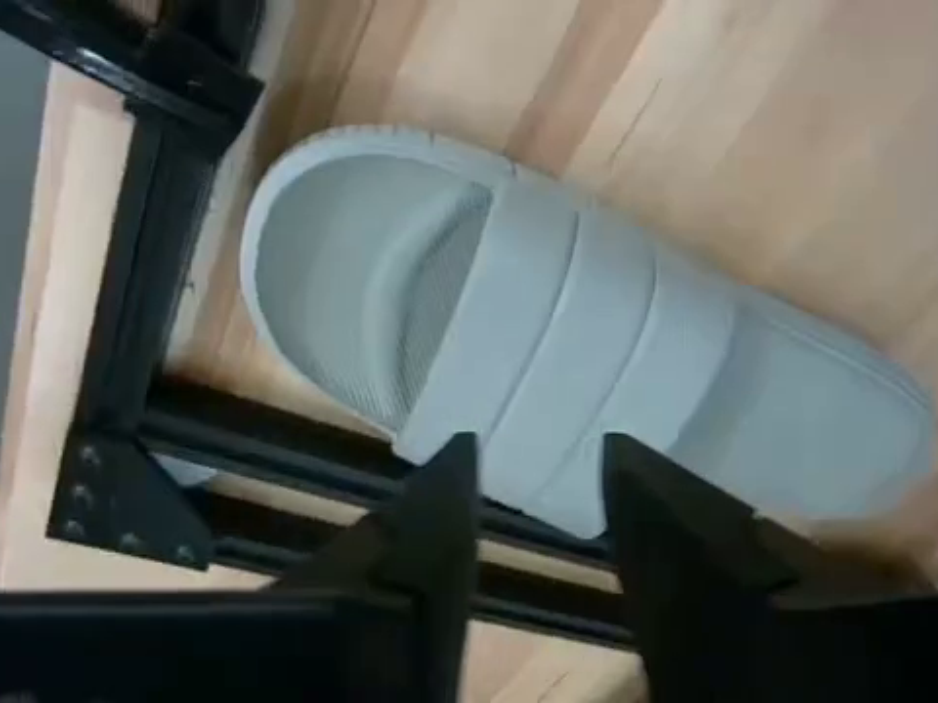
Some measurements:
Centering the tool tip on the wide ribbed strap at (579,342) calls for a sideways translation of 1.2 centimetres to the right.
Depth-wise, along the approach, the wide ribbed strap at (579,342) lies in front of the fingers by 6.1 centimetres.
